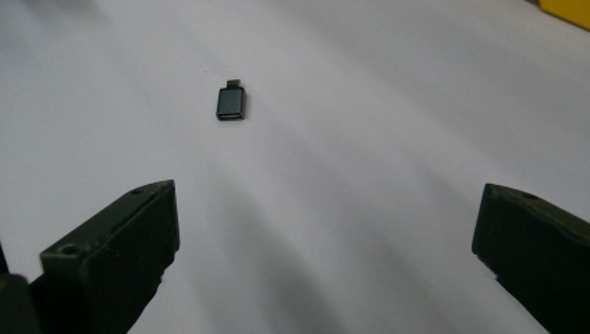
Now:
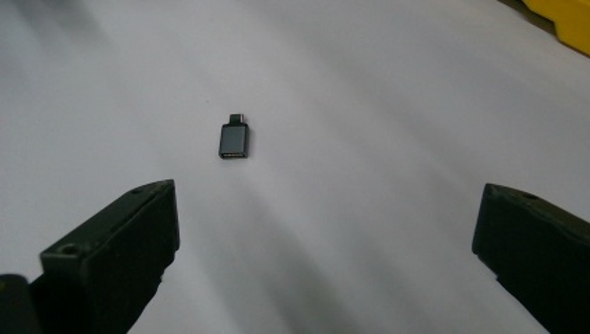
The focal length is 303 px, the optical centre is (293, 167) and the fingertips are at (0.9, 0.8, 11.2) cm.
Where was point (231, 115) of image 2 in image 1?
[228, 81]
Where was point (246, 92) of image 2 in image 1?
[244, 62]
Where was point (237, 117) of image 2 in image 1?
[234, 83]
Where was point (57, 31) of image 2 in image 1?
[59, 12]
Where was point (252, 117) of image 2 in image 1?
[249, 83]
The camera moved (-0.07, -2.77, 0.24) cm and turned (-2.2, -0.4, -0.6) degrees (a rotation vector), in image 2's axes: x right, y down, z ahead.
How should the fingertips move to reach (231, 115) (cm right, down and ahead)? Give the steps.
Match in image 1: (228, 81)
Lens distortion: small
With the camera's turn undone = (228, 81) rotated by (2.2, 0.4, 0.6) degrees = (230, 68)
Parallax in y = 68 − 115 = -47 px
Pixels from centre = 68 − 167 = -99 px
Depth = (focal length × move down − pixels from centre × move ahead) ÷ parallax = (303 × (-2.77) − (-99) × 0.24) ÷ (-47) = (-839.31 − (-23.76)) ÷ (-47) = -815.55 ÷ (-47) = 17.4 cm
Right of the camera = (x − centre x) × depth ÷ focal length = (231 − 293) × 17.4 ÷ 303 = -3.6 cm
Down from the camera = (y − centre y) × depth ÷ focal length = (115 − 167) × 17.4 ÷ 303 = -3.0 cm
Offset = (right, down, depth) − fingertips = (-3.6, -3.0, 17.4) − (0.9, 0.8, 11.2) = (-4.5, -3.8, 6.2) cm
Is that point where the fingertips would close? no
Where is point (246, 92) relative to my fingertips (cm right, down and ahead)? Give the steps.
Match in image 1: (244, 62)
Lens distortion: small
With the camera's turn undone = (244, 62) rotated by (2.2, 0.4, 0.6) degrees = (247, 48)
Parallax in y = 48 − 92 = -44 px
Pixels from centre = 48 − 167 = -119 px
Depth = (focal length × move down − pixels from centre × move ahead) ÷ parallax = (303 × (-2.77) − (-119) × 0.24) ÷ (-44) = (-839.31 − (-28.56)) ÷ (-44) = -810.75 ÷ (-44) = 18.4 cm
Right of the camera = (x − centre x) × depth ÷ focal length = (246 − 293) × 18.4 ÷ 303 = -2.9 cm
Down from the camera = (y − centre y) × depth ÷ focal length = (92 − 167) × 18.4 ÷ 303 = -4.6 cm
Offset = (right, down, depth) − fingertips = (-2.9, -4.6, 18.4) − (0.9, 0.8, 11.2) = (-3.8, -5.4, 7.2) cm
Is that point where the fingertips would close? no
